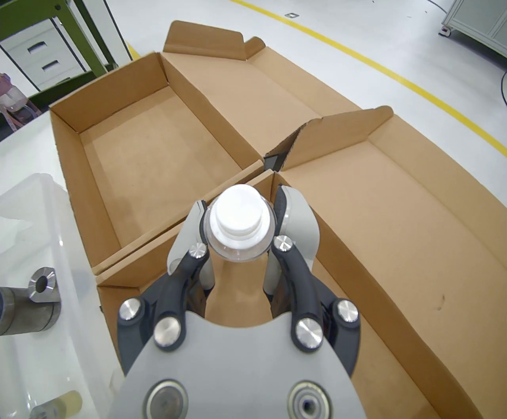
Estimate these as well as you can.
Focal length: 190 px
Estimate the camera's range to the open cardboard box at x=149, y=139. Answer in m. 0.328 m
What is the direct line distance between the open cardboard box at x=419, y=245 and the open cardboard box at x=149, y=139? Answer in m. 0.411 m
